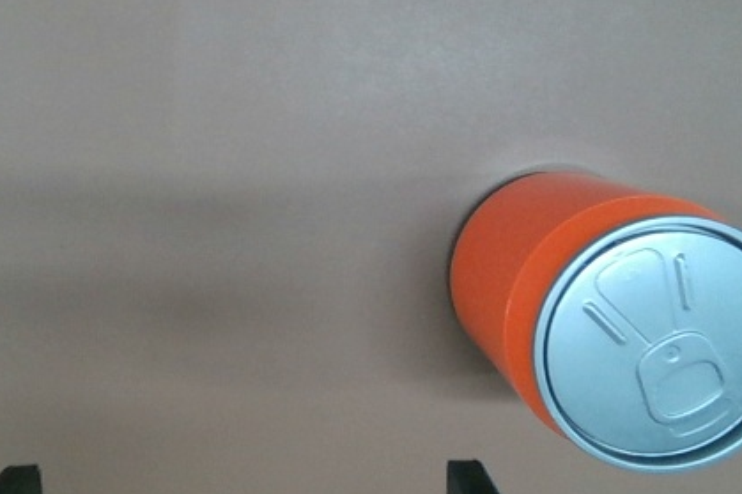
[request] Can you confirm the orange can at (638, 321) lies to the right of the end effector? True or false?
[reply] True.
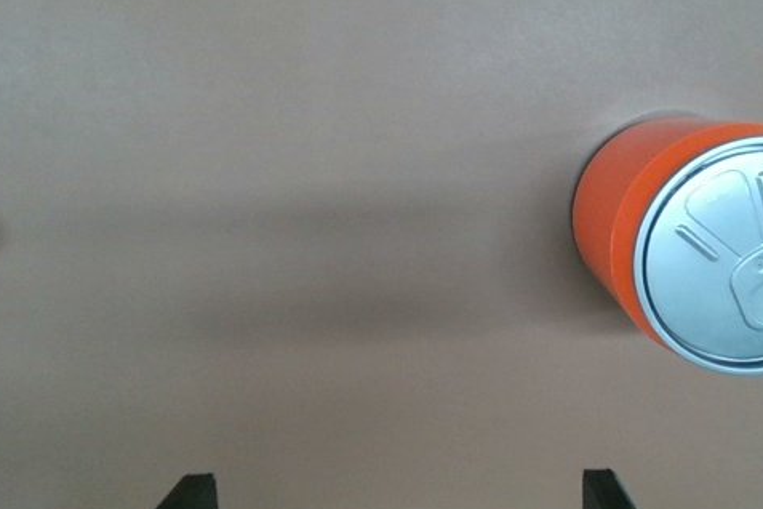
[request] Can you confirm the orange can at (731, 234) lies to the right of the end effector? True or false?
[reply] True.
